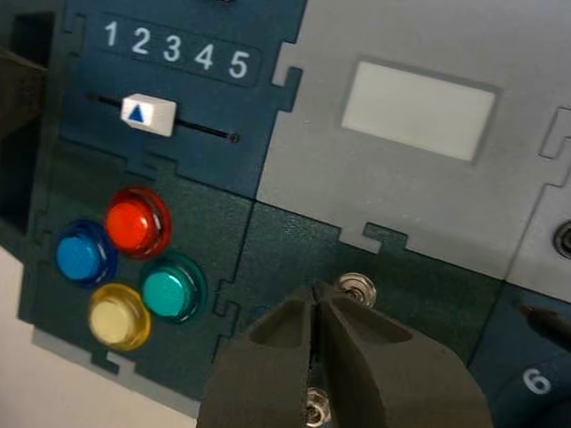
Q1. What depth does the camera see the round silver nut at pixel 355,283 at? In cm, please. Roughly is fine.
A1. That's 16 cm.

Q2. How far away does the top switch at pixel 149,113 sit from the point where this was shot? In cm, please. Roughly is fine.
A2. It's roughly 16 cm from the lens.

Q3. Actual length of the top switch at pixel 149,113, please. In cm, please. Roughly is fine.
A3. My estimate is 2 cm.

